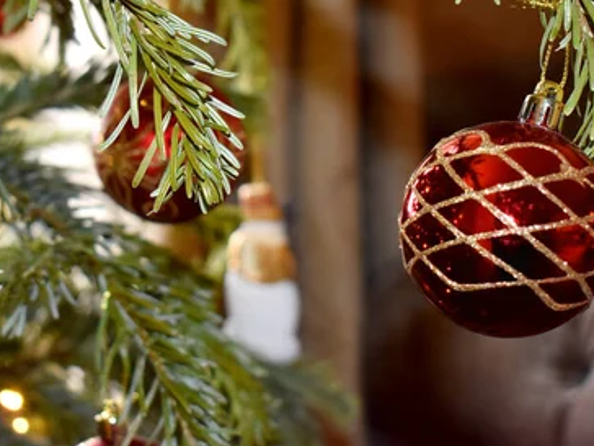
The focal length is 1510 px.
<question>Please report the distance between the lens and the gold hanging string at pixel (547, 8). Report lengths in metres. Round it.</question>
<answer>0.46 metres</answer>
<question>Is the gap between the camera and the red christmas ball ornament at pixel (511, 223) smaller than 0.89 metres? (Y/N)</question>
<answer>Y</answer>
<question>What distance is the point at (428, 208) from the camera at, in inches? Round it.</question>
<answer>18 inches</answer>
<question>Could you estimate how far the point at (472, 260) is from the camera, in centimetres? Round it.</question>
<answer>45 centimetres</answer>
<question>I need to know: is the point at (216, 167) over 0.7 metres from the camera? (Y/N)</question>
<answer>N</answer>
